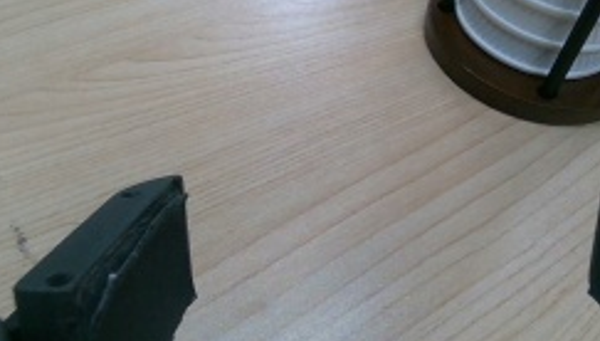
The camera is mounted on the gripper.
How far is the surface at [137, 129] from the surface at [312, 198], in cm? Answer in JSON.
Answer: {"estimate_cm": 7}
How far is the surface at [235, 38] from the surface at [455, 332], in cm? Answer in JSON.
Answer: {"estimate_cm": 15}
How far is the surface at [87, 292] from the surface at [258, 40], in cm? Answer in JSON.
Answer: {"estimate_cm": 19}
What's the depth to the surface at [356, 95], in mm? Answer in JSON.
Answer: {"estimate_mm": 223}
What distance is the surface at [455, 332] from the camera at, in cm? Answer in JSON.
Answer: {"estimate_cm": 17}
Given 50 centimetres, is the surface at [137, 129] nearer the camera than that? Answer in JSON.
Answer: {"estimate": true}
